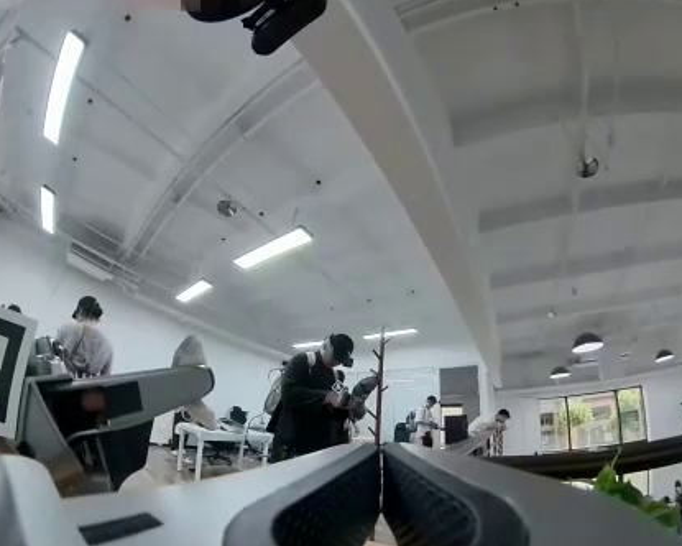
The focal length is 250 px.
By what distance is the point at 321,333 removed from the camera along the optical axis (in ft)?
24.71

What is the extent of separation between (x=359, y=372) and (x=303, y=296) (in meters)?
2.35

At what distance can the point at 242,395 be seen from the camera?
19.311 ft

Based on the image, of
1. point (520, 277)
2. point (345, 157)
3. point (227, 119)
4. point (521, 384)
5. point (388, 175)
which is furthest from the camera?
point (521, 384)

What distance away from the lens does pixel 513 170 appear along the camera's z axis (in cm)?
250.4

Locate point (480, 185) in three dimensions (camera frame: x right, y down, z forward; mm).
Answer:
(1680, -1157, 2790)

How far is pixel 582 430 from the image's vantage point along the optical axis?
132.75 inches

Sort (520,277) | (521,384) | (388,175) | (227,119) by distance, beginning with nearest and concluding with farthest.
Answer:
(388,175)
(227,119)
(520,277)
(521,384)

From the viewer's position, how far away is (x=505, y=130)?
2.10m

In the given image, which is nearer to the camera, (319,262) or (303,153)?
(303,153)

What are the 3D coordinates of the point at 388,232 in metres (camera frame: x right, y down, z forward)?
(0.712, -0.625, 3.772)

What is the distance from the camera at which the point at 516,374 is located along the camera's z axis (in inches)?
197.51

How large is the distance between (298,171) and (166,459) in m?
5.19

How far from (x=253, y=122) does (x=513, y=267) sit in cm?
439.6

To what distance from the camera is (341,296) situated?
18.404 ft

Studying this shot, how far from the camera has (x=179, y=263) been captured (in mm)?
5030

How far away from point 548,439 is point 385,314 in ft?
16.81

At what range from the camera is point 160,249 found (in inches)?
180.60

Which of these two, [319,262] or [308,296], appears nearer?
[319,262]

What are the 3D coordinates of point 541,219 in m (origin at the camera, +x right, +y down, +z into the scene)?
(2.762, -0.883, 2.875)

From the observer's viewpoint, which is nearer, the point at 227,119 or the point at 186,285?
the point at 227,119

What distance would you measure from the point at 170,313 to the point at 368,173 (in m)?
5.50

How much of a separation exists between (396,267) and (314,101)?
9.709ft
